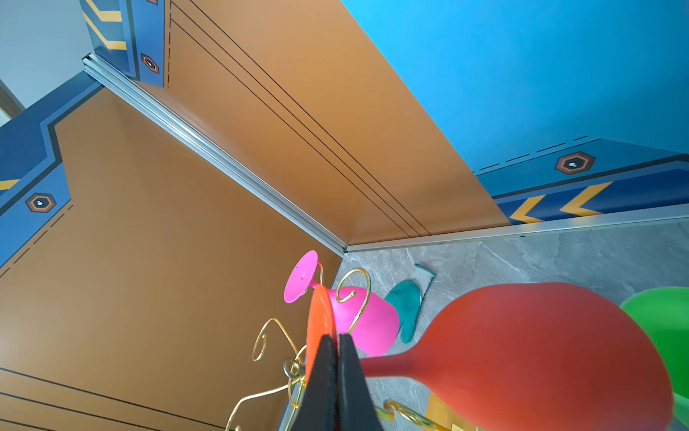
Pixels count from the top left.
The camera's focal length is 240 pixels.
### Who's closer to the camera, the surface at (336, 231) or the surface at (507, 49)?
a. the surface at (336, 231)
b. the surface at (507, 49)
b

### Distance from camera: which is greater, the surface at (118, 325) or the surface at (519, 43)?
a. the surface at (519, 43)
b. the surface at (118, 325)
b

### Check which of the surface at (279, 313) and the surface at (83, 309) is farther from the camera.
a. the surface at (279, 313)
b. the surface at (83, 309)
a

### How far into the scene is the surface at (586, 161), counting from the camera?
a. 8.8 cm
b. 4.3 cm
c. 18.1 cm
d. 36.9 cm
d

